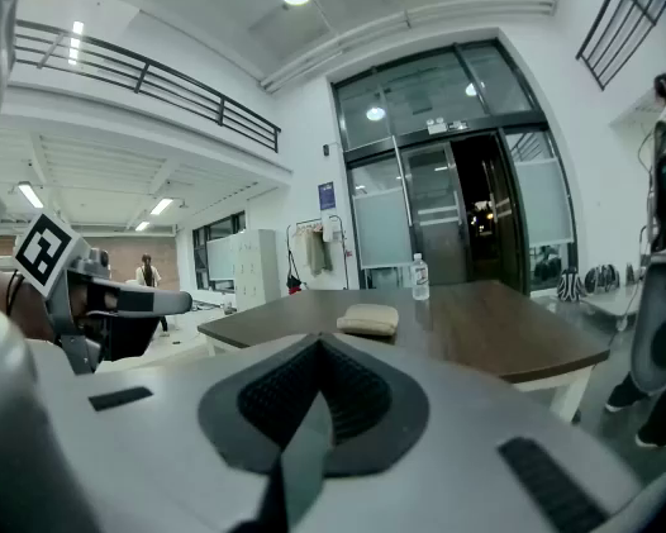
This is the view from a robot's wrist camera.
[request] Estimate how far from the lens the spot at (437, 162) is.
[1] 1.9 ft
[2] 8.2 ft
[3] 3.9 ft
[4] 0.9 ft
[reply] [2]
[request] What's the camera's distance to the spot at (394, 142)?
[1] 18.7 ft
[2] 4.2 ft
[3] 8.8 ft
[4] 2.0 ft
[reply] [3]
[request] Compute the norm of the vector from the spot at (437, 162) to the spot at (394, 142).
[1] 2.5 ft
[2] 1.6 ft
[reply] [1]
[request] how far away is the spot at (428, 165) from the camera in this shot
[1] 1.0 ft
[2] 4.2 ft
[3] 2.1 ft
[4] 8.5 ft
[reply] [4]
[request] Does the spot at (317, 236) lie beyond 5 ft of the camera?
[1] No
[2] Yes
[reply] [2]
